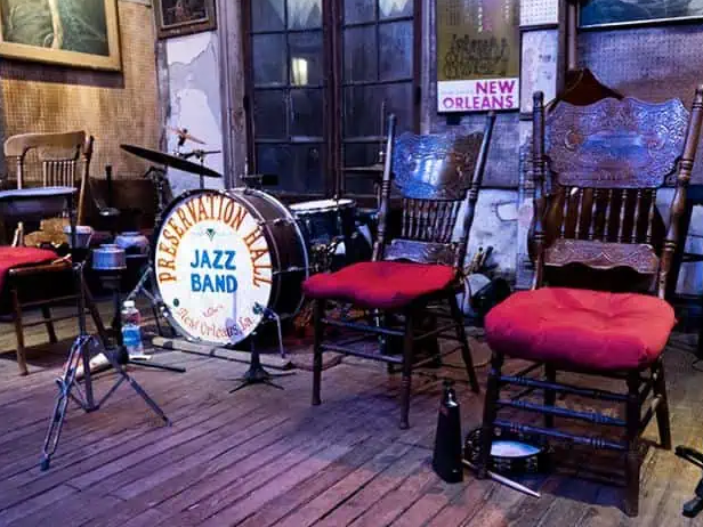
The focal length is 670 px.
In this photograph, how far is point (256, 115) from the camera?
619 cm

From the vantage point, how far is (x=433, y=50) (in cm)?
506

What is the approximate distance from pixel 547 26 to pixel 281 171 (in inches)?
104

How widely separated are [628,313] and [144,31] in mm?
5853

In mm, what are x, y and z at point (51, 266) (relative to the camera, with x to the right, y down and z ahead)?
(-1558, 26, 3889)

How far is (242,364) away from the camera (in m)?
3.91

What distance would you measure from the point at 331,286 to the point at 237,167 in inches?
142

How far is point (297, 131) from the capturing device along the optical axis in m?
5.93

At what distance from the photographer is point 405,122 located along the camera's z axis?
5.27 metres

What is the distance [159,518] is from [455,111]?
3.62 meters

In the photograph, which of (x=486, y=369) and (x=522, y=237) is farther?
(x=522, y=237)

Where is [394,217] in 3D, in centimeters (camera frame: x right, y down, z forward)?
(24, -23, 341)

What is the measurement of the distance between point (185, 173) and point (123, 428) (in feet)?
13.4

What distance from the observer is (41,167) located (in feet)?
16.9

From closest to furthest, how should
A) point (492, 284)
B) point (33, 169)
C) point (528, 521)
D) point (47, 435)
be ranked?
point (528, 521) → point (47, 435) → point (492, 284) → point (33, 169)

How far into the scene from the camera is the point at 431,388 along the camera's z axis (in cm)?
334

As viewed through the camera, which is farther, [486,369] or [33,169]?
[33,169]

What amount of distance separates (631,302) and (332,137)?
3.80 meters

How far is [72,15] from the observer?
20.2 feet

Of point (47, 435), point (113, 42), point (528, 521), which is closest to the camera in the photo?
point (528, 521)

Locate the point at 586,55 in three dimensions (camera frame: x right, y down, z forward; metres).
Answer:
(1.61, -1.42, 4.40)

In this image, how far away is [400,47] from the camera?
5.26 meters

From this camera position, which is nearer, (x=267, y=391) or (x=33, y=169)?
(x=267, y=391)
